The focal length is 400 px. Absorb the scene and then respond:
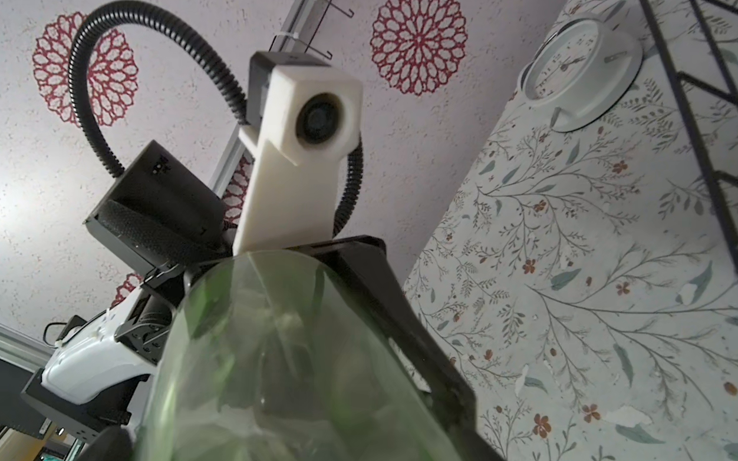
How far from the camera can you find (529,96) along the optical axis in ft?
1.822

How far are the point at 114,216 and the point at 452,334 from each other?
45.0 centimetres

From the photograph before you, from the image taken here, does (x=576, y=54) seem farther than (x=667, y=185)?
Yes

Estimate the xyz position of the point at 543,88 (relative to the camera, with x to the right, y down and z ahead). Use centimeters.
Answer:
(21.1, -16.9, 55.3)

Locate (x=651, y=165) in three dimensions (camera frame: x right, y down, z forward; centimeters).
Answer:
(25.5, -5.7, 42.9)

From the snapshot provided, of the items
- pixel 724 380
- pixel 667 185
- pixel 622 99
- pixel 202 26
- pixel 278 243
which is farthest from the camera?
pixel 202 26

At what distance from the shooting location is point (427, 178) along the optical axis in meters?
0.767

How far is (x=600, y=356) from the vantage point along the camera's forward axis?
1.251 feet

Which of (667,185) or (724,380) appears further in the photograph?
(667,185)

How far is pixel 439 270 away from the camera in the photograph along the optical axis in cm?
64.6

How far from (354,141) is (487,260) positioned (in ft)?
1.430

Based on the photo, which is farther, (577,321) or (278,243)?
(577,321)

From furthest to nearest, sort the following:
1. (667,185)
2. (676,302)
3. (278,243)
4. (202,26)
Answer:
(202,26), (667,185), (676,302), (278,243)

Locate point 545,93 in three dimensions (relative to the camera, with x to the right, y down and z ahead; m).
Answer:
(0.210, -0.159, 0.542)

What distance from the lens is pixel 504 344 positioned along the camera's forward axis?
0.472 meters

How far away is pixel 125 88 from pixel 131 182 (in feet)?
1.672

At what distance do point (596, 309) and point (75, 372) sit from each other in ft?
1.490

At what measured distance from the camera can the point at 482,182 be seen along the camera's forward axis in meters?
0.653

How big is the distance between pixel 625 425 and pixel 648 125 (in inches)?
10.71

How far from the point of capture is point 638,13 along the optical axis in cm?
53.7

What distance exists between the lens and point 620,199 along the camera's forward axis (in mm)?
437

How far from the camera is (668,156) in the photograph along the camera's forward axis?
0.419 metres

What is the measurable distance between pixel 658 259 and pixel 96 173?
2.433ft
